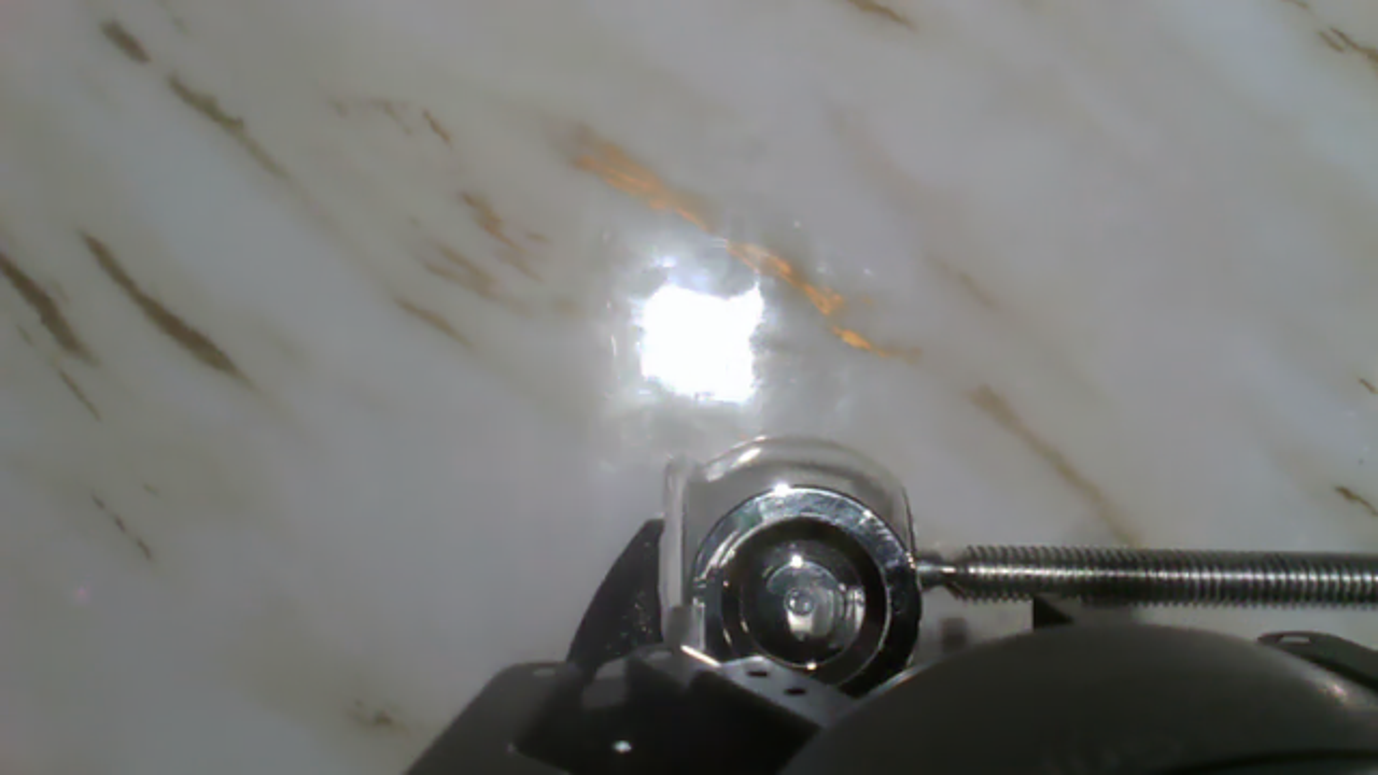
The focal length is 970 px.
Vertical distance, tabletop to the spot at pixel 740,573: 7.9cm
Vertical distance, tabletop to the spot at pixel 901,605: 8.0cm
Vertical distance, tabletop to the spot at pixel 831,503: 7.9cm
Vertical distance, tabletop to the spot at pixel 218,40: 0.0cm
